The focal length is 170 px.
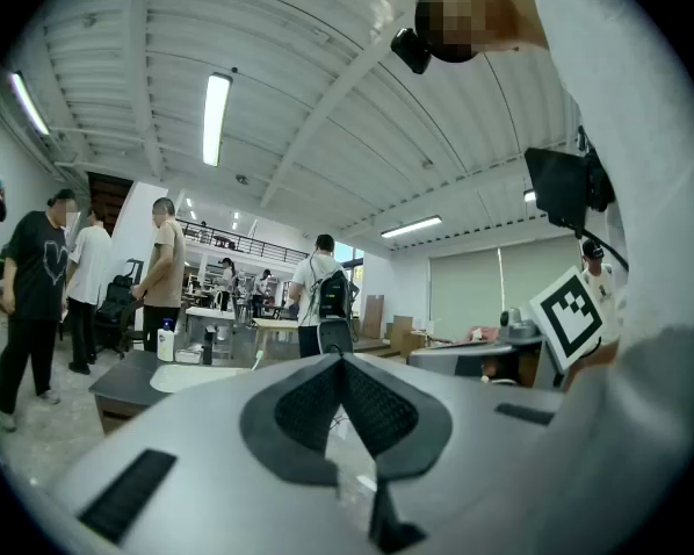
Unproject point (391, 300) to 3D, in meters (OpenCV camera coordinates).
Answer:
(1.121, 0.572, 4.316)

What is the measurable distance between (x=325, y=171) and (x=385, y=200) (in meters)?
1.016

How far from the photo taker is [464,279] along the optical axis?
3281 mm

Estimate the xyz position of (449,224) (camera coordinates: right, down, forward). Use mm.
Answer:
(1949, -988, 2976)

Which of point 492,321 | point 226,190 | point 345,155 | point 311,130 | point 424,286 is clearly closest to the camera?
point 311,130

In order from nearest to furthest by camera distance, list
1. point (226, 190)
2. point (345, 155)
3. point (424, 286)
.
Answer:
point (345, 155) → point (226, 190) → point (424, 286)

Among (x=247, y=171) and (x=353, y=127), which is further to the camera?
(x=247, y=171)

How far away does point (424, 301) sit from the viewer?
149.76 inches

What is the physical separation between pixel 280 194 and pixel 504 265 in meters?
4.196

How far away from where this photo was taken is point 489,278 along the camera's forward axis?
2.933 m

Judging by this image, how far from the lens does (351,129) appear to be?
135.9 centimetres

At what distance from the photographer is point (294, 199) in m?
2.579

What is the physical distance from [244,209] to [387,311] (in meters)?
3.837

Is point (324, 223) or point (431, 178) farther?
point (324, 223)

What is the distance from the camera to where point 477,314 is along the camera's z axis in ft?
9.940

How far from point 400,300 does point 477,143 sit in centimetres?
346.2

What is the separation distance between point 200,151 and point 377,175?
2.267 m

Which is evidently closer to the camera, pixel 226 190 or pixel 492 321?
pixel 226 190

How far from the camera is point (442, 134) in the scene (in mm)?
1263

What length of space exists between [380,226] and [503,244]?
244.1cm

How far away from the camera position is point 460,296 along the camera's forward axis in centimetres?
332.2

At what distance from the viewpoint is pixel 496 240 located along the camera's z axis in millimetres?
2785

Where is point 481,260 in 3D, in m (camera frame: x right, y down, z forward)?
(2.714, -0.322, 3.059)
